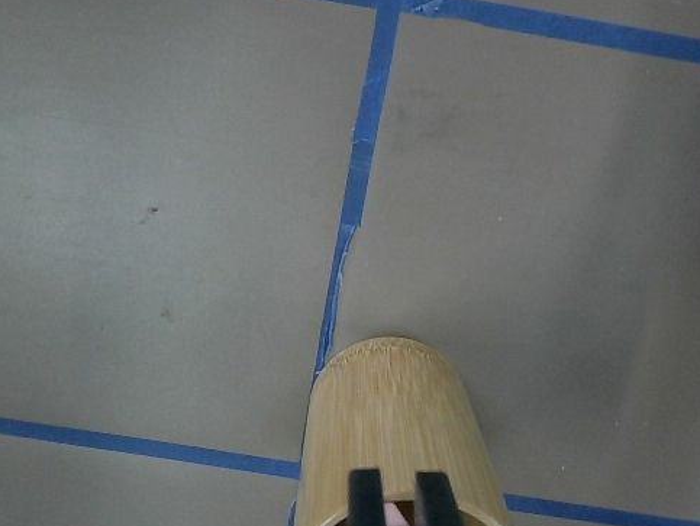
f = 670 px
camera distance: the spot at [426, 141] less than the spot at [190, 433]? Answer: yep
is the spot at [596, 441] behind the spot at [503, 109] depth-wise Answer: yep
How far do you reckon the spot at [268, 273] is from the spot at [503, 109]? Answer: approx. 0.132 m
